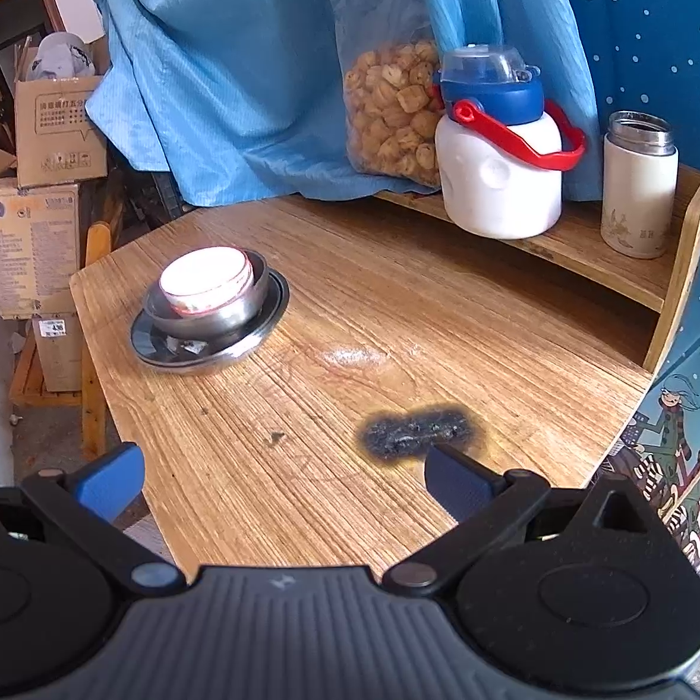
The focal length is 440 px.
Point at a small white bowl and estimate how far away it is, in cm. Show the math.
Position in the image: (211, 277)
Edge pixels: (166, 298), (247, 258)
Span in pixels = √((247 - 166)² + (298 - 258)²) = 90 px
Actual span ≈ 8.2 cm
Distance = focal length × actual span / span in pixels = 440 × 8.2 / 90 = 40.1 cm
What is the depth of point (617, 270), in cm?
25.6
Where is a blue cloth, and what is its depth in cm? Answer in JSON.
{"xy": [220, 90], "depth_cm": 61.2}
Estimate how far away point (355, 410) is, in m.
0.32
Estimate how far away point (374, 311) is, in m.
0.40
